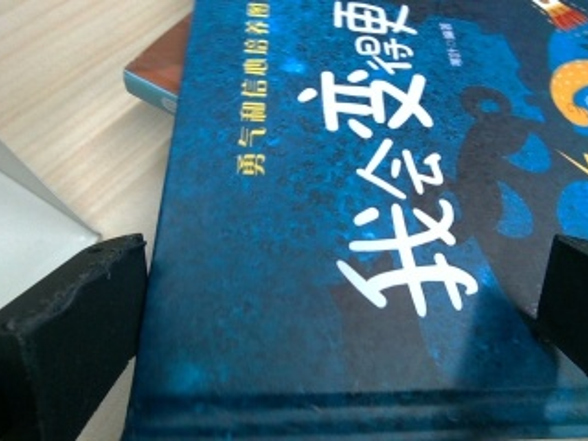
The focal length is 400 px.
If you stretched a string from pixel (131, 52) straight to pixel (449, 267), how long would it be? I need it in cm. Somewhere around 16.3 centimeters.
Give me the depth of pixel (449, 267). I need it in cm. Looks like 9.0 centimeters.
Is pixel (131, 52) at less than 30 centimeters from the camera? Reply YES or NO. YES
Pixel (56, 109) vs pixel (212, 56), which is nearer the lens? Pixel (212, 56) is nearer.
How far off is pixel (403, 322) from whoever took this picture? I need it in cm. Roughly 8.3 centimeters.
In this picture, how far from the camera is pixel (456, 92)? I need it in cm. Maybe 12.2 centimeters.
